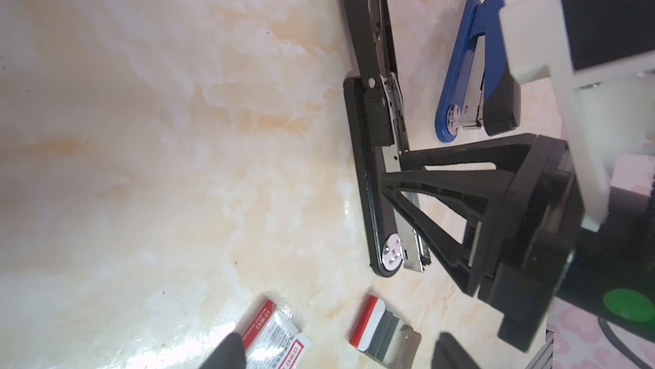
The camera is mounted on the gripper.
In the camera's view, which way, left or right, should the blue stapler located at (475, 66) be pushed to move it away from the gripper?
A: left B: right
B
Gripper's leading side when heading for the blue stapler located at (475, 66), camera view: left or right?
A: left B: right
B
